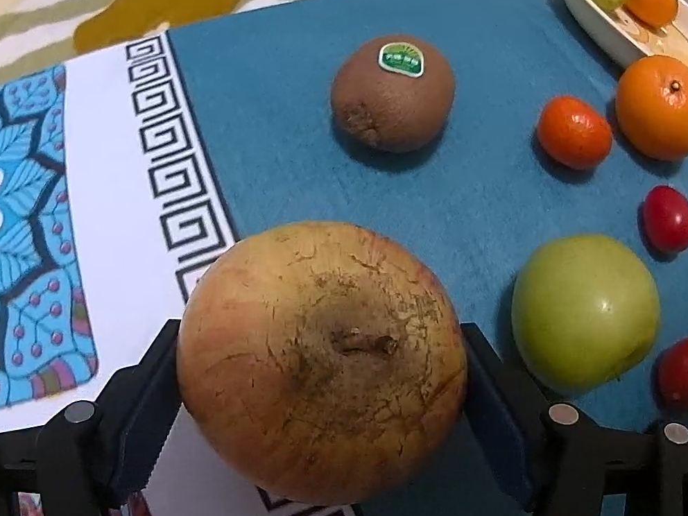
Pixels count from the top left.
Is the large orange at x=661, y=107's pixel column index in the image higher than the kiwi's? Return JSON. Answer: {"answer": "yes"}
Suppose a hand passes sideways just in front of the lens, blocking the green apple at x=587, y=313 later than the kiwi. From which side, left or right, did it enter? Return JSON. Answer: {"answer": "left"}
To line the large orange at x=661, y=107 up horizontally with the russet apple at x=322, y=360 in the image, which way should it not slide, right or left? Return JSON. Answer: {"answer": "right"}
To set a cup at the far right of the pair in the image, next to which object should it go, the russet apple at x=322, y=360 or the green apple at x=587, y=313? Return JSON. Answer: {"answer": "the green apple"}
At a constant speed, which of the kiwi or the russet apple at x=322, y=360 would the camera reach sooner if heading straight for it? Return JSON. Answer: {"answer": "the russet apple"}
